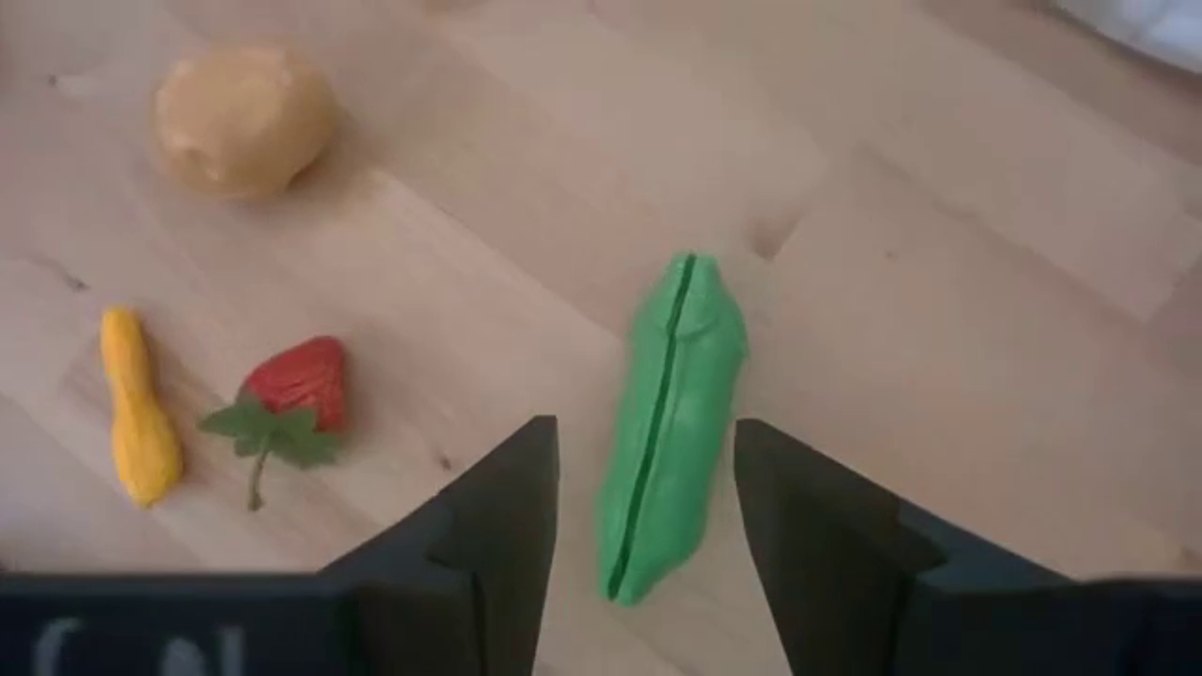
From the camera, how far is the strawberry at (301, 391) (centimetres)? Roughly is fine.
19
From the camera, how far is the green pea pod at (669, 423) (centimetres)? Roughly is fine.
17
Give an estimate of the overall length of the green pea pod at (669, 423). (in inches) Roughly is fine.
4
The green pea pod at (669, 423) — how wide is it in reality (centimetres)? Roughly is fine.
3
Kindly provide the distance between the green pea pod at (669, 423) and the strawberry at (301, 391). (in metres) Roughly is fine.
0.11
